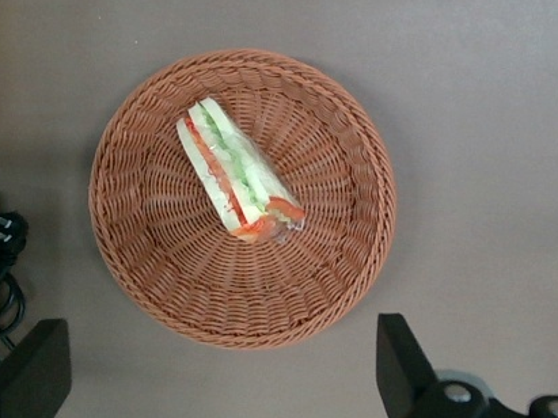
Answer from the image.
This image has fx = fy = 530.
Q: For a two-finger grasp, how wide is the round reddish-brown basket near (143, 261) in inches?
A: 11.5
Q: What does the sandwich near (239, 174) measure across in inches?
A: 2.2
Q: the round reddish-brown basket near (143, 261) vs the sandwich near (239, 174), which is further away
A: round reddish-brown basket
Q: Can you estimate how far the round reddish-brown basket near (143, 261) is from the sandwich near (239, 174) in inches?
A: 6.8
